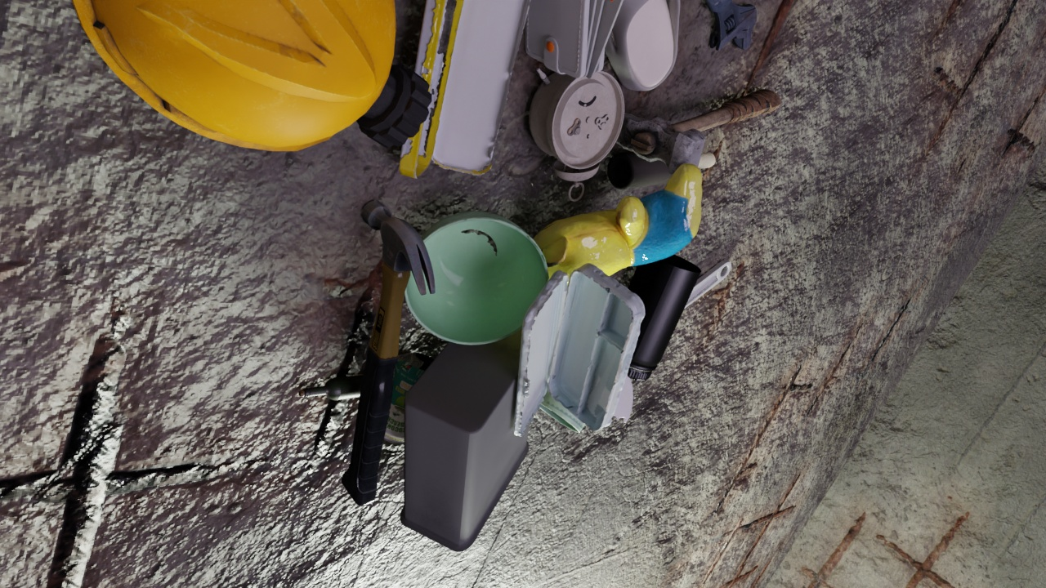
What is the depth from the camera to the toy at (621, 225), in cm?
85.5
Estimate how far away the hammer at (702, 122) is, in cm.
95.4
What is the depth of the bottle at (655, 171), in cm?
97.7
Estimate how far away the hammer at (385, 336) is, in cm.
76.9
